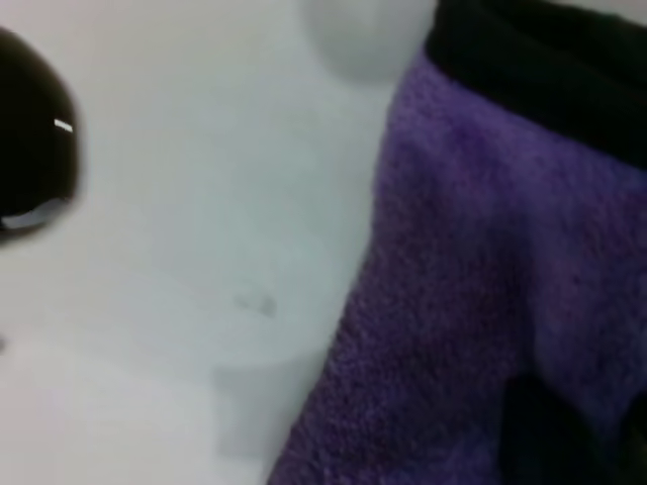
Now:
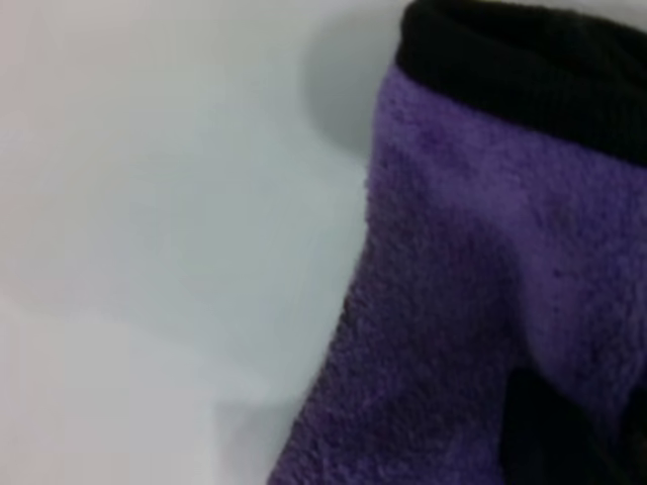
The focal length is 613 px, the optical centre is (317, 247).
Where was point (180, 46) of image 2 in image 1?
out of view
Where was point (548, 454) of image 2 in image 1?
on the gripper
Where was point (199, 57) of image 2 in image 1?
out of view
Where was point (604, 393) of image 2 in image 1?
on the gripper
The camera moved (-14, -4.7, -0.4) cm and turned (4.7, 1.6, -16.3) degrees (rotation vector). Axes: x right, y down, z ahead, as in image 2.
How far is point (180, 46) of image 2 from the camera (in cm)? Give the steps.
Match in image 1: out of view, so can't triangulate
Estimated depth ≈ 12.7 cm
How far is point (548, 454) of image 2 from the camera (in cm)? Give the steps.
Match in image 1: it moves with the camera, so can't triangulate
Estimated depth ≈ 9.2 cm
